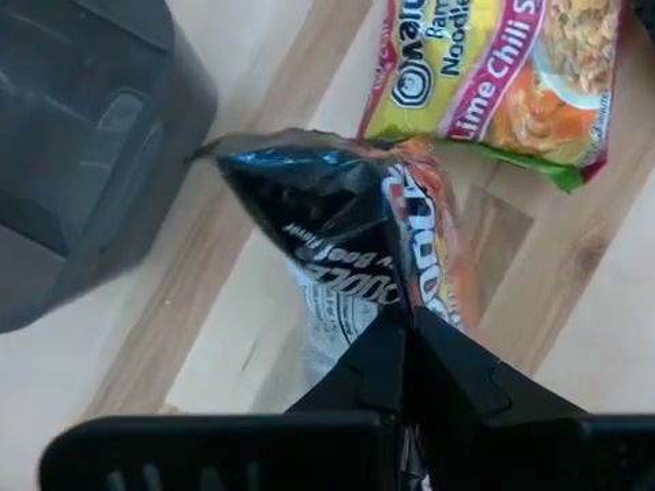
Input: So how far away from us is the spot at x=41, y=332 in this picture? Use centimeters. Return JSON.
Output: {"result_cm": 24.8}
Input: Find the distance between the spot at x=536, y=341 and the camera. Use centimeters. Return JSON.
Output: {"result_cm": 23.3}
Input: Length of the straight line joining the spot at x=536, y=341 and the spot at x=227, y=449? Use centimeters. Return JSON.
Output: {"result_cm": 23.6}
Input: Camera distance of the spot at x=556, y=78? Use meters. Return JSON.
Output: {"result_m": 0.182}
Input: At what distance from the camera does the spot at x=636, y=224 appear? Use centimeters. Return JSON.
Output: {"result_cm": 22.7}
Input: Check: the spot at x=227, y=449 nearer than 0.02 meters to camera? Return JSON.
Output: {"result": false}
